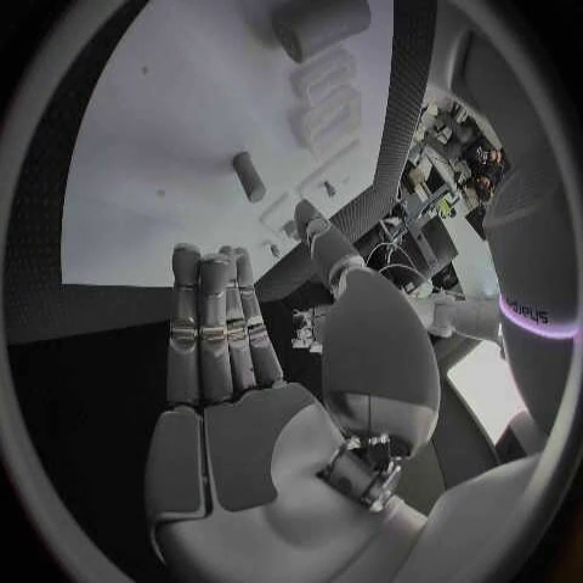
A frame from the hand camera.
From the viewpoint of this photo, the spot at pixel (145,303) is 0.209 m away.
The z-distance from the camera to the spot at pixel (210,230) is 0.184 m.
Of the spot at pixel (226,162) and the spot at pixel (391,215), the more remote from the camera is the spot at pixel (391,215).
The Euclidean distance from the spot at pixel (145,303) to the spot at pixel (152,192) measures 0.186 m.
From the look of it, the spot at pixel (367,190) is 0.338 m from the camera.
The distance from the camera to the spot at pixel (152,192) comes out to 0.098 m.
